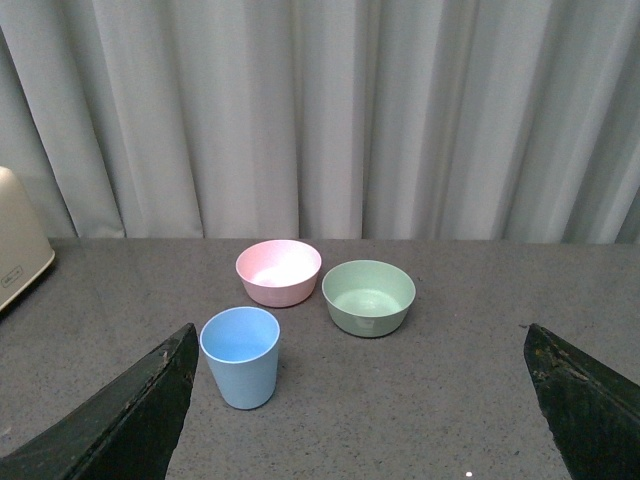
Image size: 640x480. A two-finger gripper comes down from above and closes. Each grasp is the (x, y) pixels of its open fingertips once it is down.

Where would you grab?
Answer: [[200, 379], [291, 365]]

